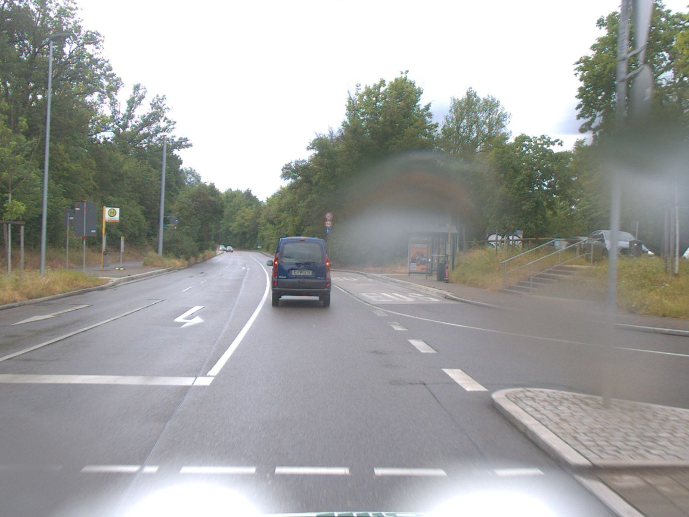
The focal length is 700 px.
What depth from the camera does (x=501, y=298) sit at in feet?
69.1

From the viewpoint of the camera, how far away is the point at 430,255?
40.0 metres

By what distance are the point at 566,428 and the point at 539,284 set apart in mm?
17838

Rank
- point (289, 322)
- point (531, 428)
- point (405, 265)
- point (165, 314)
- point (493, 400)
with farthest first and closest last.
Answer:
point (405, 265) → point (165, 314) → point (289, 322) → point (493, 400) → point (531, 428)

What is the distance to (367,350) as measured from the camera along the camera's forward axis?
10717 millimetres

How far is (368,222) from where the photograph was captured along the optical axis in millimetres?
55435

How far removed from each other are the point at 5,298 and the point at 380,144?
4466 centimetres

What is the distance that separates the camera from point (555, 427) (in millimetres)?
5661

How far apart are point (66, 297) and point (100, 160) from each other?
166 feet

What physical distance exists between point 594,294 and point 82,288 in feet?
52.8

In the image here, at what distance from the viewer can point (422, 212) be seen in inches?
2003

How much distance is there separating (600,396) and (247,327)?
7845mm

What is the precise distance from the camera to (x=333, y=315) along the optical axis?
1619 cm

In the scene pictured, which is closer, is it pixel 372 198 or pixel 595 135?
pixel 595 135

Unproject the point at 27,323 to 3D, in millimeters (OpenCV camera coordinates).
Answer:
(-6177, 1214, 13463)

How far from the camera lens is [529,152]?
96.2 feet

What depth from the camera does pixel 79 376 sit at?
8216mm

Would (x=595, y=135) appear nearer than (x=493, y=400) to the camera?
No

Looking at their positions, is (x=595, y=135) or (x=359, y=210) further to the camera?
(x=359, y=210)

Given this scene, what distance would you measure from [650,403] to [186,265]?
1887 inches

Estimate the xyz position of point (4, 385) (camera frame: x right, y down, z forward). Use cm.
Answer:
(-377, 135, 769)

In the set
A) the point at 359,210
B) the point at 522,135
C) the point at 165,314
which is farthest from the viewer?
the point at 359,210

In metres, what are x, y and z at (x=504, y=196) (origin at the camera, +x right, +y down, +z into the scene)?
(6.58, -2.43, 28.62)
